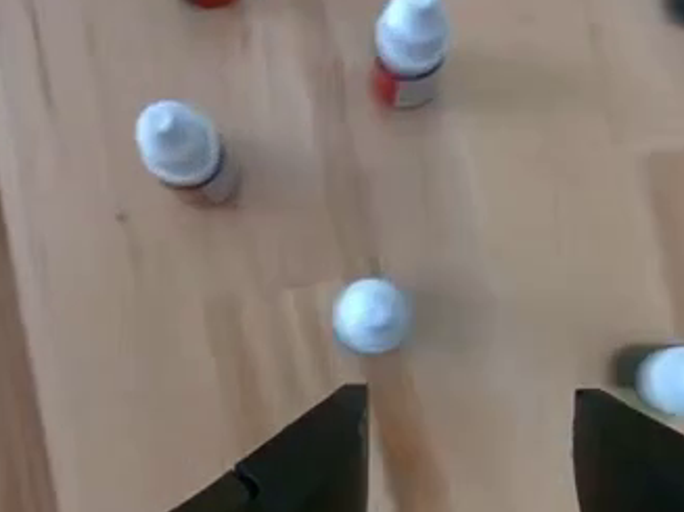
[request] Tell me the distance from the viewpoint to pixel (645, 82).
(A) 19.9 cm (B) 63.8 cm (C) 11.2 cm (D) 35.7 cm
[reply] (A)
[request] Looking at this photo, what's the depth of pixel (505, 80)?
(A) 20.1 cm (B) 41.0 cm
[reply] (A)
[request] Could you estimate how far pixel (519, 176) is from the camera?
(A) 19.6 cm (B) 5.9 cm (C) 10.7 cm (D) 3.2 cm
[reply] (A)
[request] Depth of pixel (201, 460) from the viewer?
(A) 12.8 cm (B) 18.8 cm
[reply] (B)
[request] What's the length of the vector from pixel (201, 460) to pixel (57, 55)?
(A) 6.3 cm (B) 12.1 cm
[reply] (B)
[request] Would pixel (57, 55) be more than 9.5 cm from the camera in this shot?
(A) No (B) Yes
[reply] (B)
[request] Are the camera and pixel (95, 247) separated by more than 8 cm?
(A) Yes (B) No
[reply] (A)
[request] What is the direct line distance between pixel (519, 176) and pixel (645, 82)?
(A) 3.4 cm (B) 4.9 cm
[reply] (B)
